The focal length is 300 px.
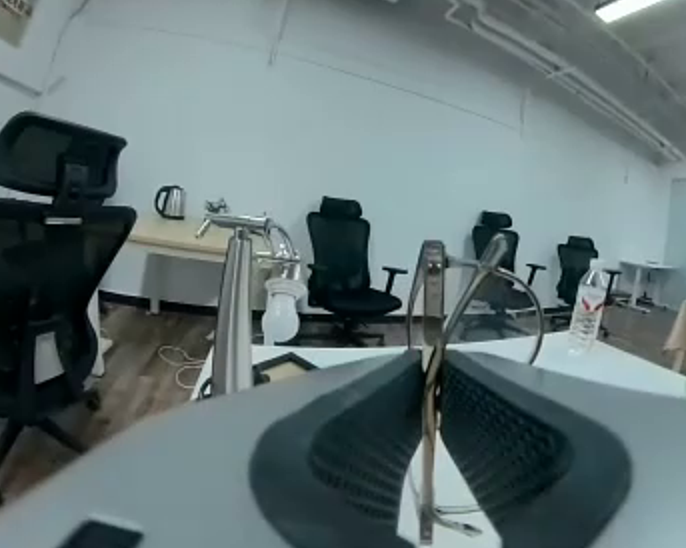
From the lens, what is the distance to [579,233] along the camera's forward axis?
9.906 feet

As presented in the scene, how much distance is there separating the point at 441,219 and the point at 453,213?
5.48 inches

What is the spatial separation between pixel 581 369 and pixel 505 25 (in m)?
2.640

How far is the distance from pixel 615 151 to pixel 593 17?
2522mm

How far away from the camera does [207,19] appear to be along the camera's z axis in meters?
1.812

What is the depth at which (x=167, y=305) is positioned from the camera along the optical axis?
2.356 m

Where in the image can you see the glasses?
(425, 291)

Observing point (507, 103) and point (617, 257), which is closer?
point (507, 103)

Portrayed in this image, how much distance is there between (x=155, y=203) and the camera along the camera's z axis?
6.235 feet

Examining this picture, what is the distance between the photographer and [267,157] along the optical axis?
219.7 cm

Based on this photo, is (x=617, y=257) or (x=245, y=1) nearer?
(x=245, y=1)

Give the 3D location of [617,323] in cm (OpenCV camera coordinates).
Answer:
(312.1, 77.7, 270.1)

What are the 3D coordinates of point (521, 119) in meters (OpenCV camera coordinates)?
(1.836, -1.602, 2.507)

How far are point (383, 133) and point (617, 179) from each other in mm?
3613

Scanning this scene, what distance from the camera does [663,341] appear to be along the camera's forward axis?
2.140 metres

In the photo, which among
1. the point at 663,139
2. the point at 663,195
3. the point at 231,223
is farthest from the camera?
the point at 663,195

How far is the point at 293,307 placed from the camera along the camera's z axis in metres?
0.425

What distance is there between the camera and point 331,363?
1.748ft
